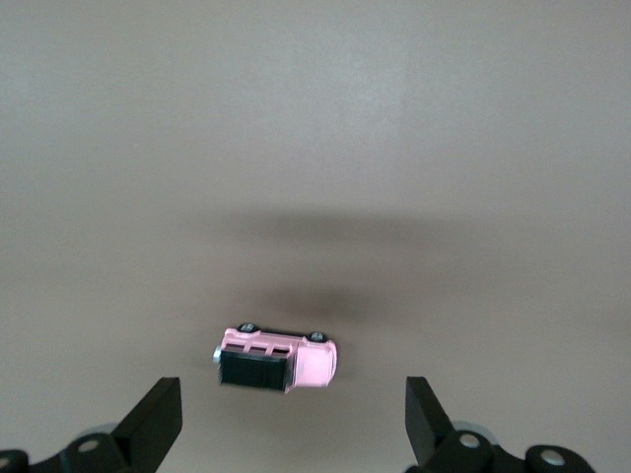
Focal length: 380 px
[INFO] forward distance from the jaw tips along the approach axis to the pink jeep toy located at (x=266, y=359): 8.8 inches
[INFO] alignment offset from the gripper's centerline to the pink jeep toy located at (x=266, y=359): 1.7 inches to the left / 3.1 inches down
